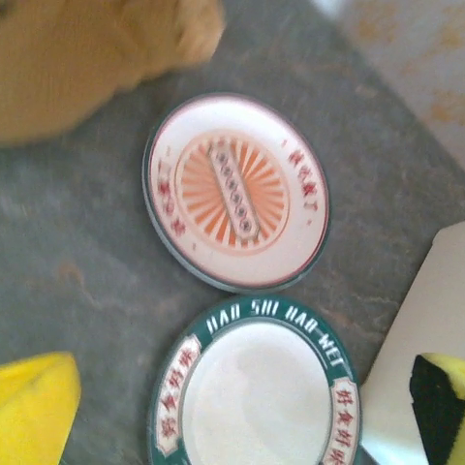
Prompt: Toward the teal-banded plate at <257, 387>, does the round cream orange-sunburst plate at <237, 194> need to move up or down in the image?
Response: Down

Prompt: Which way along the image's horizontal axis does the brown plush toy need to go to meet the teal-banded plate at <257, 387>? Reply with left or right.
Response: Right

Prompt: To end up at the brown plush toy, should the round cream orange-sunburst plate at <237, 194> be nudged left or right?
Response: Left

Prompt: If the gripper moves 50 cm forward, will its fingertips overshoot the round cream orange-sunburst plate at <237, 194>?
Response: Yes

Prompt: If the robot picked up the round cream orange-sunburst plate at <237, 194> and set it down at the brown plush toy, would the object move farther from the camera or closer to the camera?
Response: Closer

